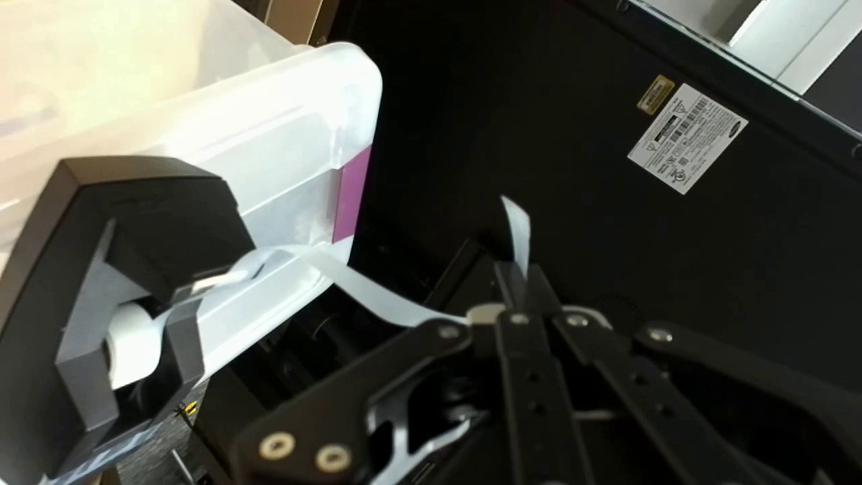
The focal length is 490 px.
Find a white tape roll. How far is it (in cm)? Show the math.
Position in the image: (133, 339)
Edges: (107, 344), (160, 350)
Span in the image = sqrt((160 - 107)^2 + (350 - 344)^2) = 53 px
Real span ≈ 2.2 cm
Distance = focal length * real span / span in the image = 490 * 2.2 / 53 = 20.3 cm
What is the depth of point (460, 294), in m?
0.708
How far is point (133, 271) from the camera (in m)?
0.170
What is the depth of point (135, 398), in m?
0.238
